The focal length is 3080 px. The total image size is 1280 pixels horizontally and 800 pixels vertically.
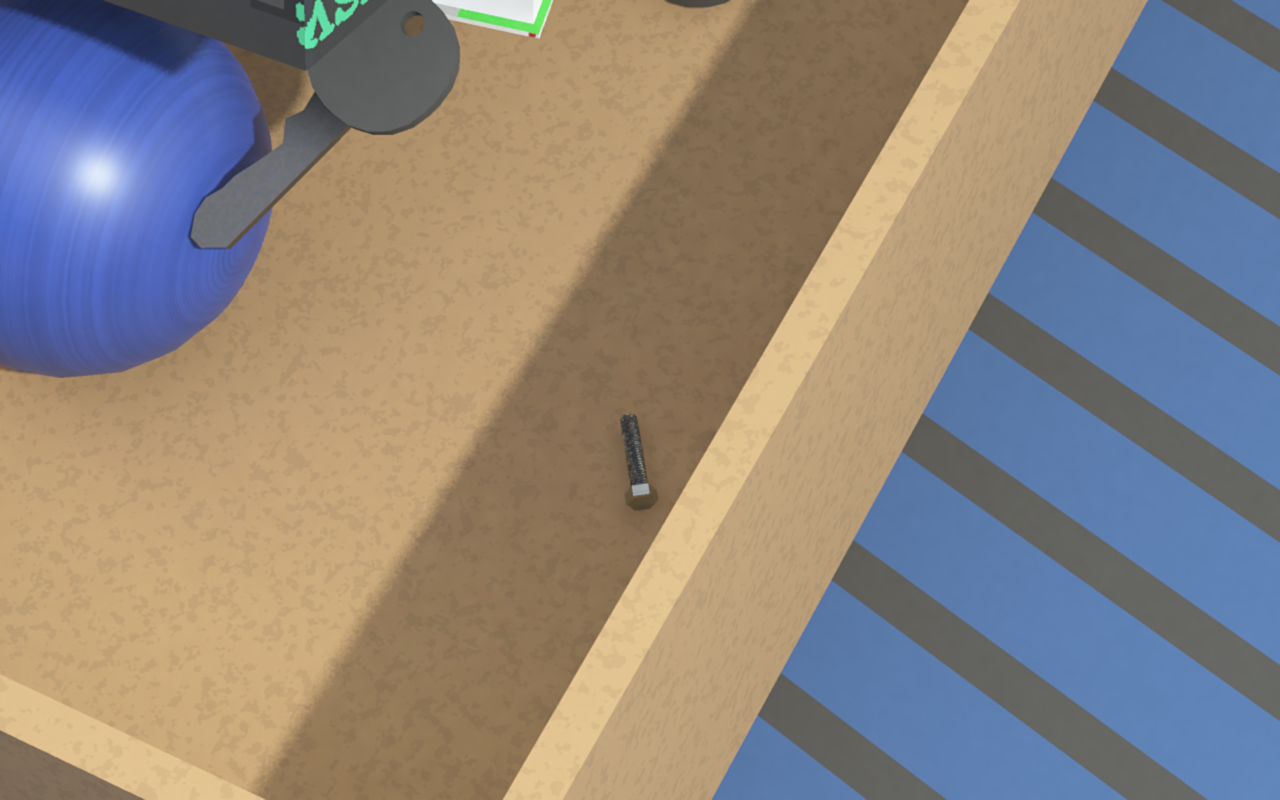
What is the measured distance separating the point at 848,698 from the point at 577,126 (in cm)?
12.2

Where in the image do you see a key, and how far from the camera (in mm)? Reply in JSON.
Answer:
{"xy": [346, 96], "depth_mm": 480}

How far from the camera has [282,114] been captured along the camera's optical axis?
0.553 meters

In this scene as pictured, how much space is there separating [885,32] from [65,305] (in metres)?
0.162

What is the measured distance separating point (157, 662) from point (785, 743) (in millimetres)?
102

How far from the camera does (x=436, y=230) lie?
538mm

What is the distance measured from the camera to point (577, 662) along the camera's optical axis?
49.1 centimetres

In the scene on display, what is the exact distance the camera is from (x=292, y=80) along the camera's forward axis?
557mm

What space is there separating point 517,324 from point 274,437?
0.150 ft

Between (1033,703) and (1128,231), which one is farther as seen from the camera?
(1128,231)

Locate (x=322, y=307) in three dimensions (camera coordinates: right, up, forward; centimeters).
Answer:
(-5.5, 1.6, 53.0)

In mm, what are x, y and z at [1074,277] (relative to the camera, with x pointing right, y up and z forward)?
(75, 21, 530)

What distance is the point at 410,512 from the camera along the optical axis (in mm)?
507

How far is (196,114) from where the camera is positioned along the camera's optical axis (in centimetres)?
48.4

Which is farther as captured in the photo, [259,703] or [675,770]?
[259,703]

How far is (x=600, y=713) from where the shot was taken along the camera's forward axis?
40.6 cm

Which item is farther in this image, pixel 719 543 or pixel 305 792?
pixel 305 792

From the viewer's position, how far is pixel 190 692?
49.1 cm
